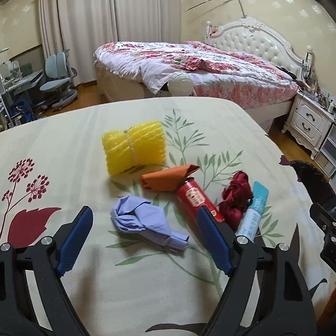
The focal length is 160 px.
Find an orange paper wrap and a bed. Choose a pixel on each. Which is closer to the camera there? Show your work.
Orange paper wrap: pixel (168, 177), depth ≈ 14.6 cm
Bed: pixel (196, 67), depth ≈ 55.0 cm
Comparison: 14.6 < 55.0
Closer to the camera: orange paper wrap
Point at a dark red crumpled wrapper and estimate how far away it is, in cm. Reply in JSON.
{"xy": [236, 198], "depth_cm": 12.7}
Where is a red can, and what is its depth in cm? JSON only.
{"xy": [196, 200], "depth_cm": 12.9}
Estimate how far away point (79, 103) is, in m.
1.900
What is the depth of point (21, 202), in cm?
15.6
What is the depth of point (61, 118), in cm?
29.5
